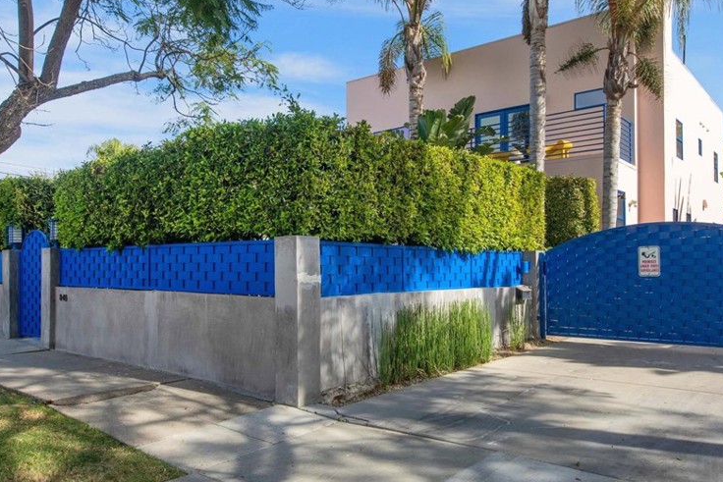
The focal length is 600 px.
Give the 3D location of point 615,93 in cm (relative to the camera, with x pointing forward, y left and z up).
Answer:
(1427, -606, 351)

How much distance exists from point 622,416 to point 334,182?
3982mm

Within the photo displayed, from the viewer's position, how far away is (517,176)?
35.5ft

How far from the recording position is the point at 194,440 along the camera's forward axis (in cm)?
541

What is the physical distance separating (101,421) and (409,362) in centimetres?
374

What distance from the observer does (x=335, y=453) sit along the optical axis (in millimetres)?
4970

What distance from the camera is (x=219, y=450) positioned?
5126mm

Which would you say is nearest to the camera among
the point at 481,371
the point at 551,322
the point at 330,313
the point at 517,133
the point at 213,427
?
the point at 213,427

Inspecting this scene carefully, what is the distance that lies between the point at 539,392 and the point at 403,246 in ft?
8.54

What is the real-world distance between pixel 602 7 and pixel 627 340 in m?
8.06

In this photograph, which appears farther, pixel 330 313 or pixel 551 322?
pixel 551 322

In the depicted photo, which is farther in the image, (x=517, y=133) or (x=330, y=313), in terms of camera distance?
(x=517, y=133)

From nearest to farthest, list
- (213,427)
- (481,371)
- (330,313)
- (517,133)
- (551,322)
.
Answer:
(213,427) < (330,313) < (481,371) < (551,322) < (517,133)

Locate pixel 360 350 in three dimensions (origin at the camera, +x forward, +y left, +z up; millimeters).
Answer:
(7250, 16, -1351)

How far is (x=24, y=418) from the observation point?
234 inches

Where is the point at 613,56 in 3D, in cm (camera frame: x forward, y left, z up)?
(1421, -598, 436)

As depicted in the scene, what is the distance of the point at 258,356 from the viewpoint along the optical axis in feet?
23.1

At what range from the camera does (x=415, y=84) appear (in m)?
15.7

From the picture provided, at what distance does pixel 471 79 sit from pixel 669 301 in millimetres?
11514

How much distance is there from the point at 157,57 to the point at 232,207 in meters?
3.57

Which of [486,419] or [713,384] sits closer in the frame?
[486,419]

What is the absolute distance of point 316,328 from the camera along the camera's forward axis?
21.9 feet

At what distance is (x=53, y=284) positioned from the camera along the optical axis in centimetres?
1101
